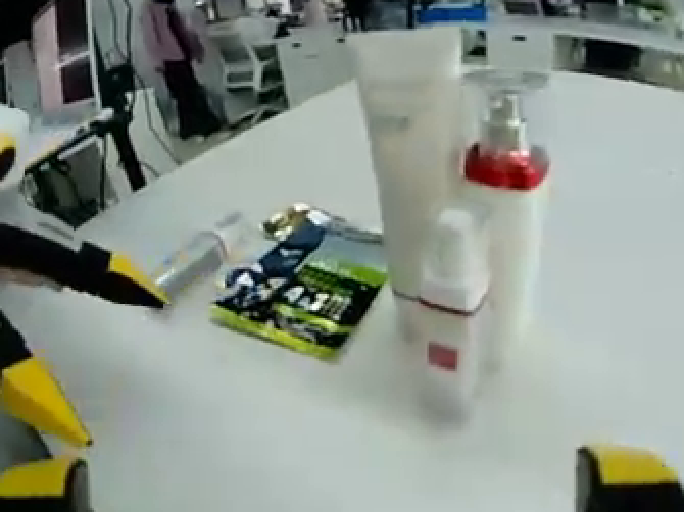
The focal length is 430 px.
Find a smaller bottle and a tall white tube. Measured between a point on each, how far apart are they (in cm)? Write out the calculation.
Smaller bottle: pixel (454, 270), depth ≈ 16.9 cm
Tall white tube: pixel (409, 68), depth ≈ 18.3 cm
Gap across the image ≈ 9.6 cm
Depth gap = 18.3 − 16.9 = 1.4 cm
Distance = √(gap across the image² + depth gap²) = √(9.6² + 1.4²) = 9.7 cm
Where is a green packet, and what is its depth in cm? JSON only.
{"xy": [305, 296], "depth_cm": 32.4}
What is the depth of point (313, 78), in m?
2.802
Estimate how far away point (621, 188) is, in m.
0.381
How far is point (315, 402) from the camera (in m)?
0.247
